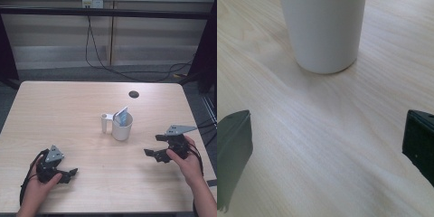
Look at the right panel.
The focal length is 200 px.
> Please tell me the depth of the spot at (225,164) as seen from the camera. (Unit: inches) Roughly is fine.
3 in
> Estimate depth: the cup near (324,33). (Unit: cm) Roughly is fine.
16 cm
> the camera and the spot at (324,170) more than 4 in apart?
yes
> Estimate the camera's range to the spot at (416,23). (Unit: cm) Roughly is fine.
25 cm
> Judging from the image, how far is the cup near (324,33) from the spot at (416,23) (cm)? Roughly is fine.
14 cm
